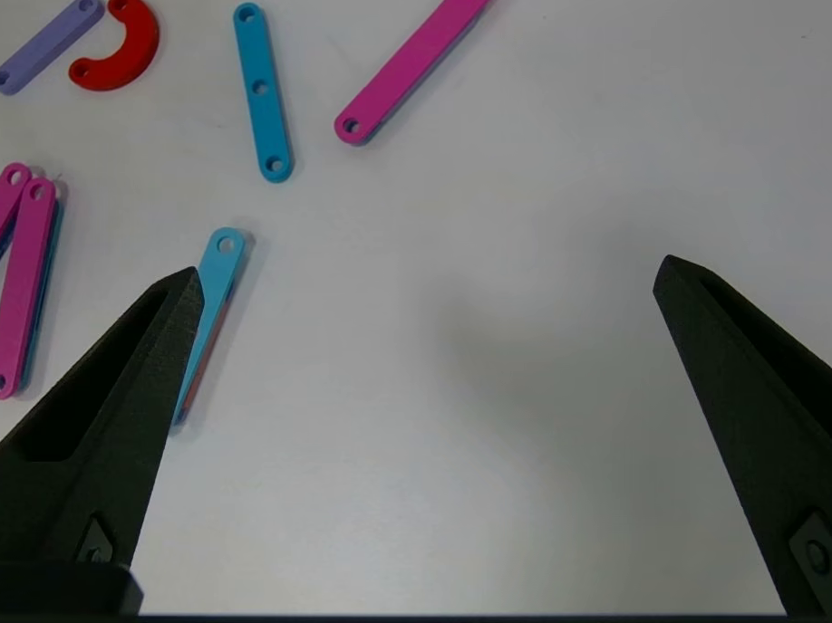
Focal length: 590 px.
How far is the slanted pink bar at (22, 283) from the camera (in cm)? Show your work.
Physical size: about 12.9 cm
Endpoints: (0, 399), (43, 178)
Size in the image = sqrt((43 - 0)^2 + (399 - 178)^2) = 225 px
Distance from the camera = focal length * physical size / size in the image = 590 * 12.9 / 225 = 33.8 cm
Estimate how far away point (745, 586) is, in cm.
25.7
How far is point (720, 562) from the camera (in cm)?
26.1
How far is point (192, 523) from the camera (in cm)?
30.0
